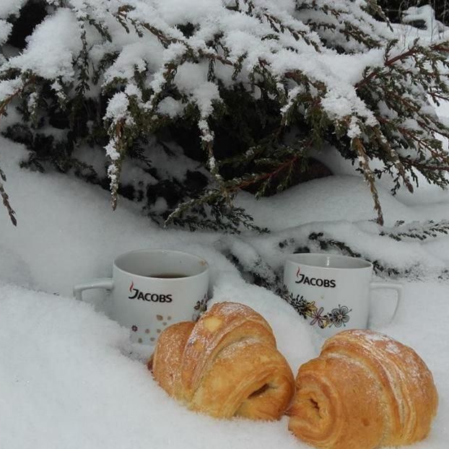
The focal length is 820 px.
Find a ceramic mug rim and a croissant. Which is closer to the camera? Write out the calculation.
Ceramic mug rim: at (168, 251), depth ≈ 74.6 cm
Croissant: at (363, 395), depth ≈ 56.5 cm
Comparison: 56.5 < 74.6
Closer: croissant
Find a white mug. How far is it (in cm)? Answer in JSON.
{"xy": [153, 291], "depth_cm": 68.5}
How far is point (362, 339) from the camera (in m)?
0.593
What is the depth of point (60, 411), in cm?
57.5
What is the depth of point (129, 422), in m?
0.574
